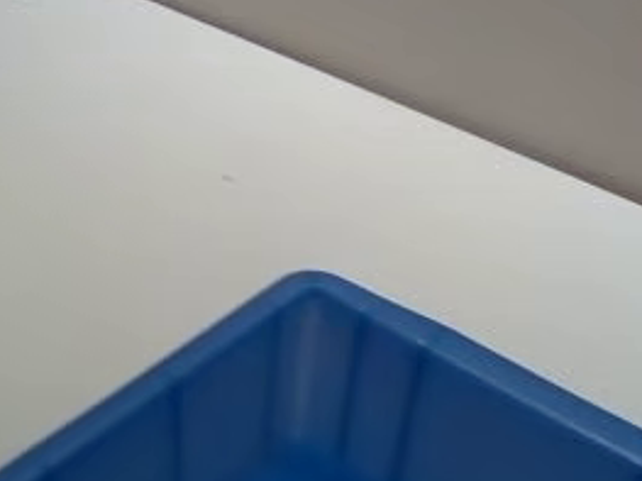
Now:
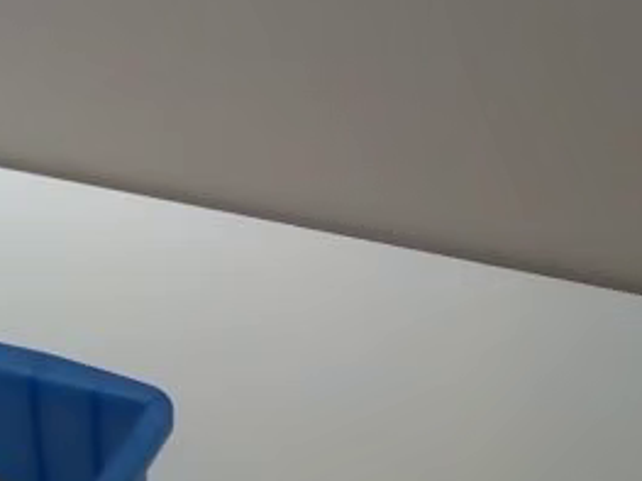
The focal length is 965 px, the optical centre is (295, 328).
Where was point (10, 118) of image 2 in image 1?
[540, 100]
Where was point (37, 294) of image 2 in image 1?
[558, 316]
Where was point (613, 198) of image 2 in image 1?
out of view
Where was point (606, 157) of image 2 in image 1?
out of view
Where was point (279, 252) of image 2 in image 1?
out of view
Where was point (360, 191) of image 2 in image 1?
out of view
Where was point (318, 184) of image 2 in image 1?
out of view
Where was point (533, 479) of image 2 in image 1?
out of view
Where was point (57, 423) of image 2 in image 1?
out of view
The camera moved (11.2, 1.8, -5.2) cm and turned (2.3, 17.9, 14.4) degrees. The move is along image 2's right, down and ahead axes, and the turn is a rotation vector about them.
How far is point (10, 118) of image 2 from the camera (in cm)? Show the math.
In image 1: (540, 100)
Lens distortion: small
Without the rotation = (540, 100) rotated by (-2.3, -17.9, -14.4) degrees = (178, 130)
Shift in x = 178 - 10 = 168 px
Pixels from centre = 178 - 295 = -117 px
Depth = (focal length * move right - pixels from centre * move ahead) / shift = (965 * 11.2 - (-117) * (-5.2)) / 168 = (10808 - 608.4) / 168 = 10199.6 / 168 = 60.7 cm
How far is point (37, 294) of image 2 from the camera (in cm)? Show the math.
In image 1: (558, 316)
Lens distortion: small
Without the rotation = (558, 316) rotated by (-2.3, -17.9, -14.4) degrees = (247, 329)
Shift in x = 247 - 37 = 210 px
Pixels from centre = 247 - 295 = -48 px
Depth = (focal length * move right - pixels from centre * move ahead) / shift = (965 * 11.2 - (-48) * (-5.2)) / 210 = (10808 - 249.6) / 210 = 10558.4 / 210 = 50.3 cm
